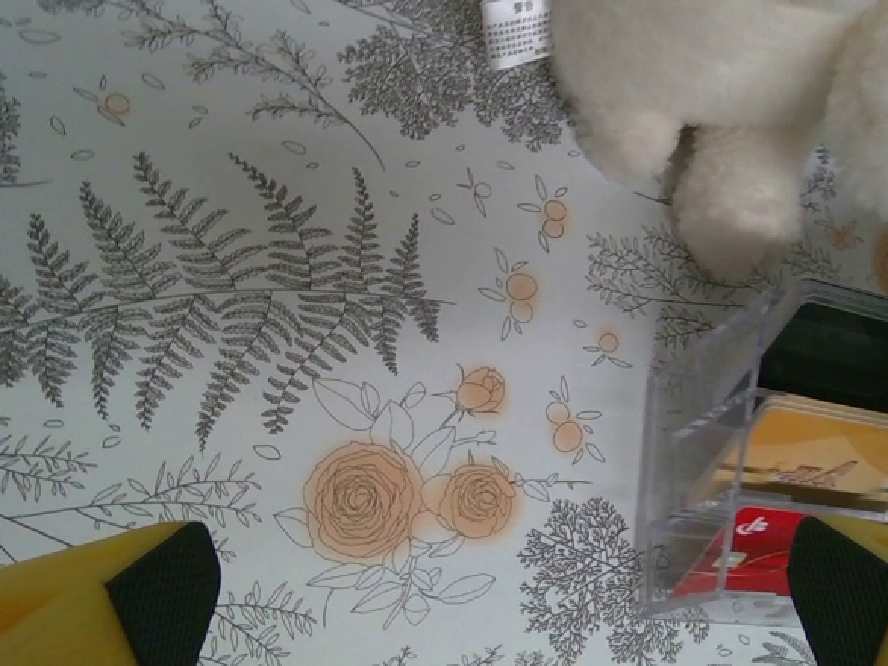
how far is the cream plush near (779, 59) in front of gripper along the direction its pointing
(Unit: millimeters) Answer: 133
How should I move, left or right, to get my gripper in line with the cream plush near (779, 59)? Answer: right
